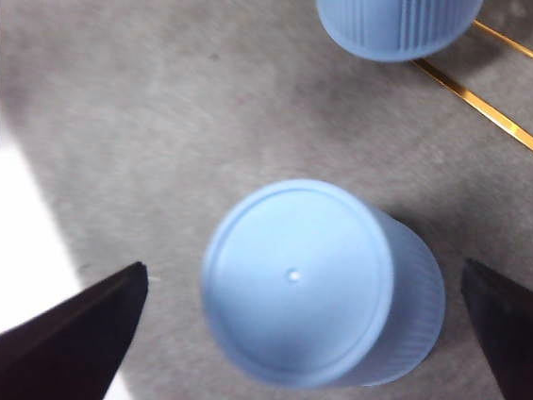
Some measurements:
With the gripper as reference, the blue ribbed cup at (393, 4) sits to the right.
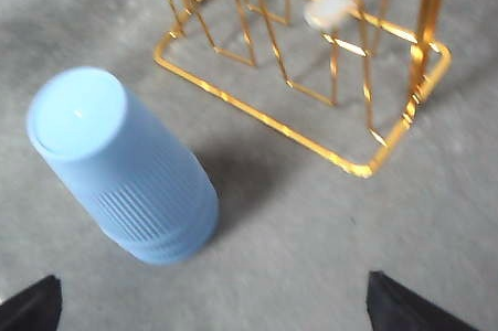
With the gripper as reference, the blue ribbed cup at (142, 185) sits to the left.
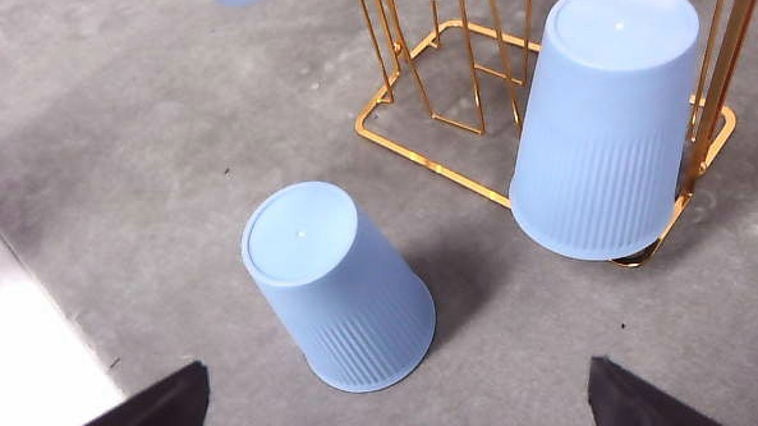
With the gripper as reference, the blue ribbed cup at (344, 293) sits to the left.
